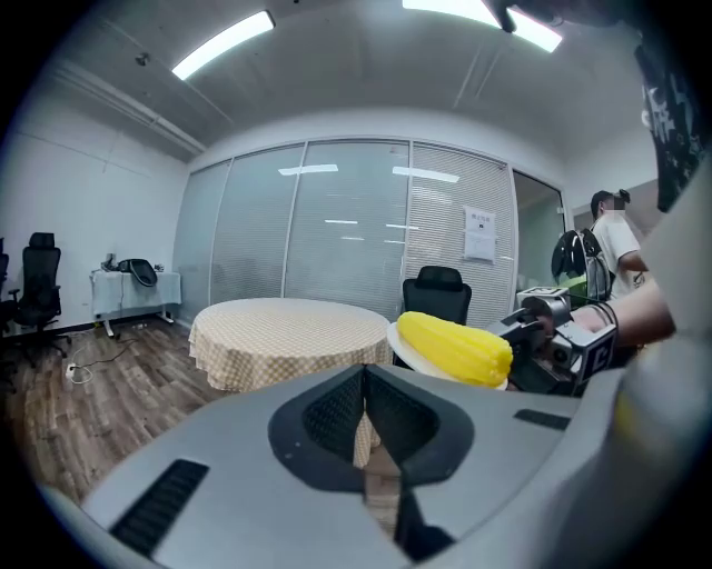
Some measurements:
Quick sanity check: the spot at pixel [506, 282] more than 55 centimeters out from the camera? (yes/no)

yes

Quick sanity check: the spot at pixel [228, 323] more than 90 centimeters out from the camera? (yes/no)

no

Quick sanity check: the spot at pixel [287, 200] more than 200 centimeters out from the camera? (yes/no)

no

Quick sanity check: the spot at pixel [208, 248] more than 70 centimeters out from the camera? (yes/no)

yes

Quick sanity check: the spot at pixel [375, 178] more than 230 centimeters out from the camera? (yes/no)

no

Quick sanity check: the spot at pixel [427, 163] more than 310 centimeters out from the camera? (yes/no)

no

